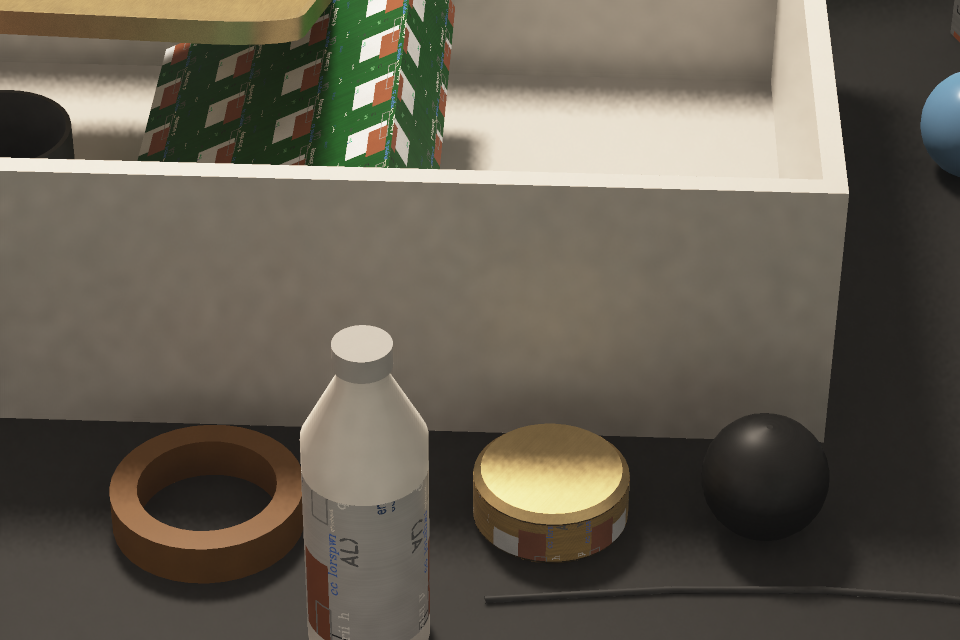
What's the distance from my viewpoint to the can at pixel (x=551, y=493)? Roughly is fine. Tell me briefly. About 1.5 m.
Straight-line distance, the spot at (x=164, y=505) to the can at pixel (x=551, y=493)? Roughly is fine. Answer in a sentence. I'd say 0.2 m.
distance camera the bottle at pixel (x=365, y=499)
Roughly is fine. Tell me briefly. Depth: 1.3 m.
